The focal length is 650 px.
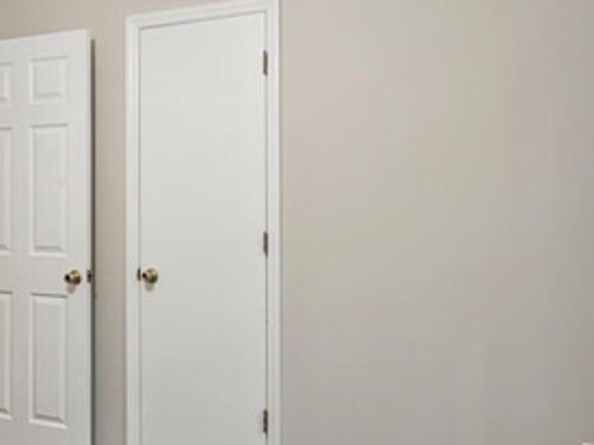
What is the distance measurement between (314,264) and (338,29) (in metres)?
0.93

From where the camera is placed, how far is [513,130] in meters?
2.45

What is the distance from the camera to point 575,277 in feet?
7.86

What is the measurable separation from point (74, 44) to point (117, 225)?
851 mm

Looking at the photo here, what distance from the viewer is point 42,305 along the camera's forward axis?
2.91 metres

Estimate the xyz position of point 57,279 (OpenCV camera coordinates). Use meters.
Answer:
(-1.12, 0.27, 2.88)

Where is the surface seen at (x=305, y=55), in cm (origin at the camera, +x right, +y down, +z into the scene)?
(2, -67, 266)

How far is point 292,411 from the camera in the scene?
268cm

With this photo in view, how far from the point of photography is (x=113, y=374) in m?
2.94

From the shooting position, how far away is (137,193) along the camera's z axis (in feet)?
9.44

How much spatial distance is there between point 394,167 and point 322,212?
32 cm

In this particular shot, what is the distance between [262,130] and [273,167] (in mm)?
161

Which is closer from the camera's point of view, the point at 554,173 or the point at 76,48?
the point at 554,173

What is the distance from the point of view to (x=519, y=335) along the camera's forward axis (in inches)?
96.2

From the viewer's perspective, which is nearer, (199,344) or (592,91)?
(592,91)

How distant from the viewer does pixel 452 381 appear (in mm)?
2502

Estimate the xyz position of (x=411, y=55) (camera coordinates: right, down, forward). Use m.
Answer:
(0.41, -0.63, 2.54)

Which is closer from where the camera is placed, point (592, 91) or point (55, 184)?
point (592, 91)

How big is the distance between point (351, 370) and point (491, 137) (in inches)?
40.1

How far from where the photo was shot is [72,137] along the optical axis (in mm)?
2851

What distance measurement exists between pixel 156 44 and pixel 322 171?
96cm
